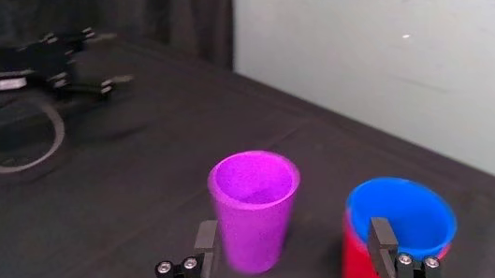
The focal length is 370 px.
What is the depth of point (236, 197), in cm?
31.0
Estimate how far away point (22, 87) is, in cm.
36.7
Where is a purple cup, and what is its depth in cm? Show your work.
Location: (253, 184)
Endpoints: (231, 266), (261, 150)
Apparent size = sqrt((261 - 231)^2 + (266 - 150)^2) = 120 px
Physical size ≈ 9.6 cm
Depth = focal length * physical size / apparent size = 370 * 9.6 / 120 = 29.6 cm
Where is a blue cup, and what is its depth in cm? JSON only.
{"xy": [421, 219], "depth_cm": 25.4}
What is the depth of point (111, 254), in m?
0.306
